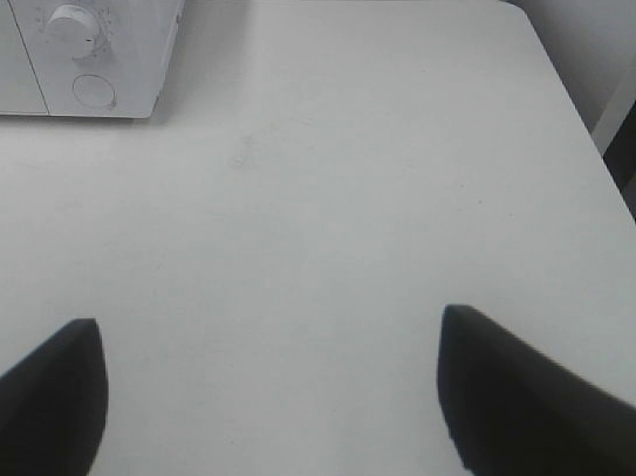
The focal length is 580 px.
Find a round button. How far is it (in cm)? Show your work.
Position in the image: (93, 90)
Edges: (74, 91), (114, 91)
Apparent size = 114 − 74 = 40 px
Physical size ≈ 3.5 cm
Depth = focal length × physical size ÷ apparent size = 580 × 3.5 ÷ 40 = 50.8 cm
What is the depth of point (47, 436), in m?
0.10
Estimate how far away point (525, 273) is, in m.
0.44
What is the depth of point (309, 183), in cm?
49.7
